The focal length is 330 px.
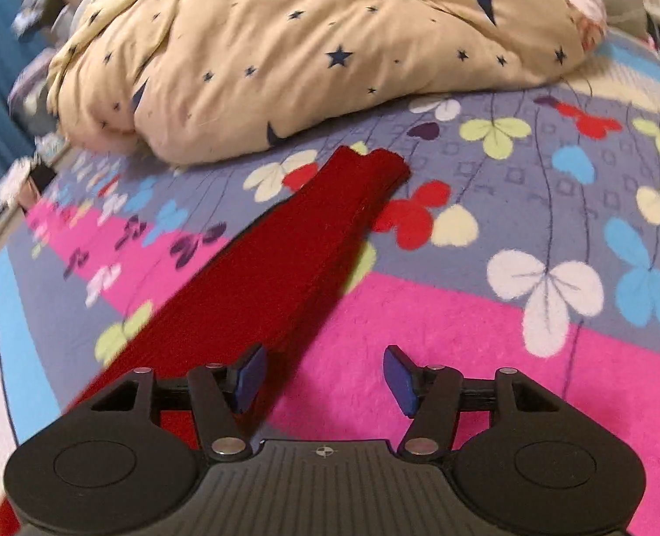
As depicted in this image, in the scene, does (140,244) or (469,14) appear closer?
(469,14)

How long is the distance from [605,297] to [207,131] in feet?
1.26

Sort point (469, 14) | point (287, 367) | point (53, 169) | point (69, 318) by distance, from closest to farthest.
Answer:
point (287, 367) < point (469, 14) < point (69, 318) < point (53, 169)

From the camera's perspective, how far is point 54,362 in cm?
25.9

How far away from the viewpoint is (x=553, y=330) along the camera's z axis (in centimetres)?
14.1

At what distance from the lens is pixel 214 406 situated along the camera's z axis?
7.2 cm

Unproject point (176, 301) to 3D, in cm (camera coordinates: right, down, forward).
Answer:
(-11.1, 2.4, 21.9)

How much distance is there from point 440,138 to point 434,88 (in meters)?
0.09

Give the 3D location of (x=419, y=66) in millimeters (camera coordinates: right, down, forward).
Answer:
(89, -200, 272)

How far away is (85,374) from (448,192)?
349 millimetres

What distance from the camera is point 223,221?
0.986ft

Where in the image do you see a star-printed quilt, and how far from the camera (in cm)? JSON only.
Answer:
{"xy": [311, 64], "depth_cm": 26.9}

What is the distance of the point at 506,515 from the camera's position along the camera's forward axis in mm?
35

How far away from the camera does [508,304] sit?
15.9 centimetres

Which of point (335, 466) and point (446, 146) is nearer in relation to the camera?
point (335, 466)

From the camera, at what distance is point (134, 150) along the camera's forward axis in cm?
46.4

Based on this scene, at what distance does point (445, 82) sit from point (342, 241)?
0.23 m

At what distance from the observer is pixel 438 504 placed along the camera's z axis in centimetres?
4.0
